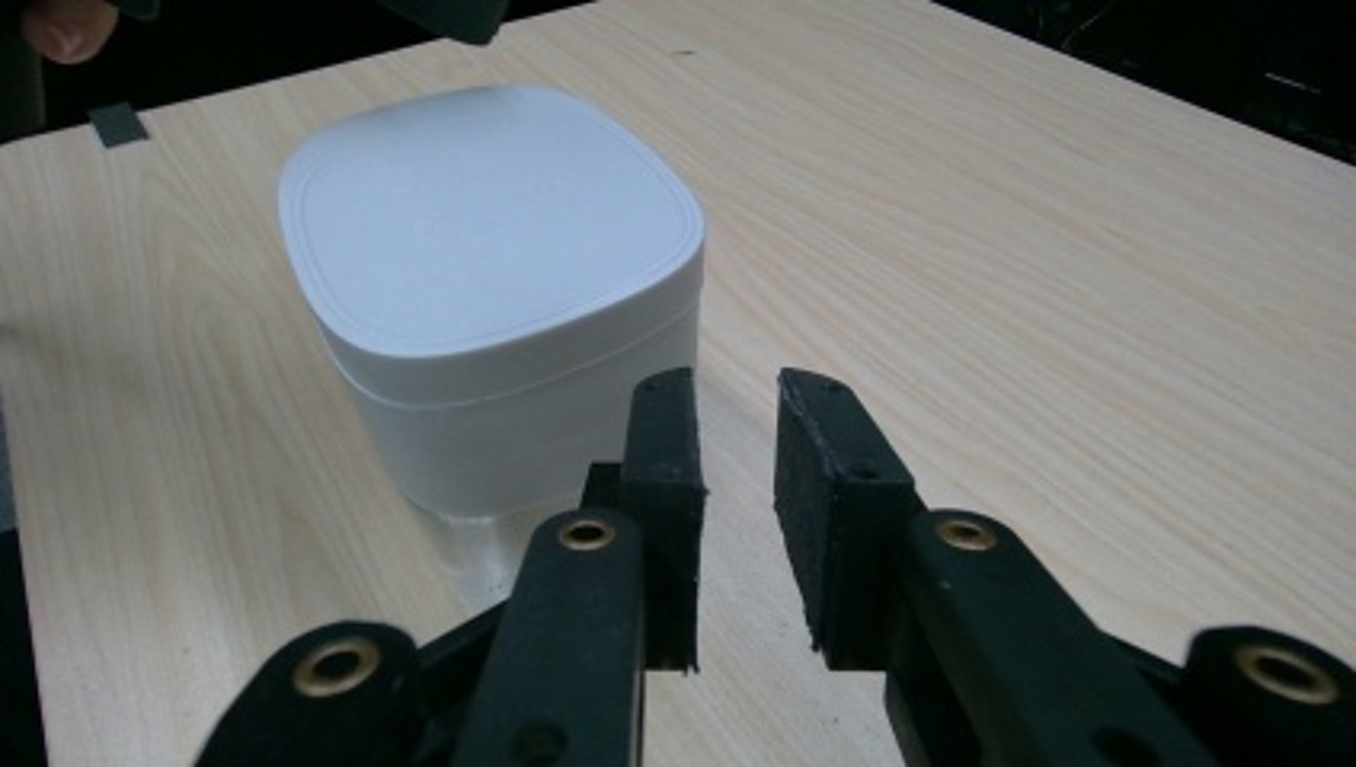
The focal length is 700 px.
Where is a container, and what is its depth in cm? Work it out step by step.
Position in the image: (497, 289)
Edge pixels: (351, 391), (705, 219)
Apparent size = √((705 − 351)² + (391 − 219)²) = 394 px
Physical size ≈ 7.1 cm
Distance = focal length × physical size ÷ apparent size = 700 × 7.1 ÷ 394 = 12.6 cm
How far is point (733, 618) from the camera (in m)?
0.198
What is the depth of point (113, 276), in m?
0.293
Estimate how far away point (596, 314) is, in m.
0.118
